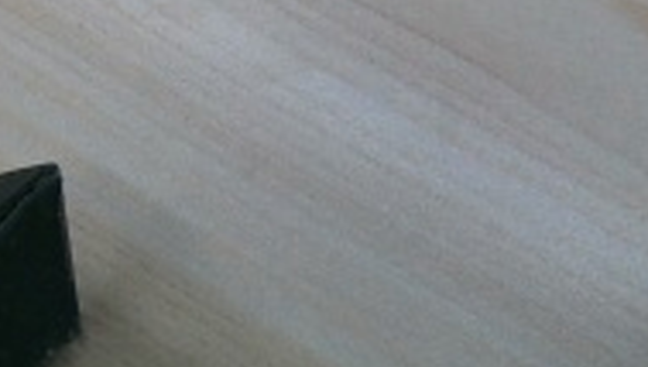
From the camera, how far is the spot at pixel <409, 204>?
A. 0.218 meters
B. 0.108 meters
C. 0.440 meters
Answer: B. 0.108 meters
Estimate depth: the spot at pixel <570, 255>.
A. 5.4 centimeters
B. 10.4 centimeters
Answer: B. 10.4 centimeters
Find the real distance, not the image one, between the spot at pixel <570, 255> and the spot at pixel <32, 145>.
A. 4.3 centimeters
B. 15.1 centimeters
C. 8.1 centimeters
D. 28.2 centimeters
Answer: C. 8.1 centimeters
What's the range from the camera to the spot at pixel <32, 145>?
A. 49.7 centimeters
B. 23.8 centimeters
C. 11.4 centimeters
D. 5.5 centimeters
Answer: C. 11.4 centimeters
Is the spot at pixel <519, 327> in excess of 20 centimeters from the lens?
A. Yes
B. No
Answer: B. No
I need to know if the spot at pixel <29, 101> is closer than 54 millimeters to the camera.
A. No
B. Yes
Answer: A. No
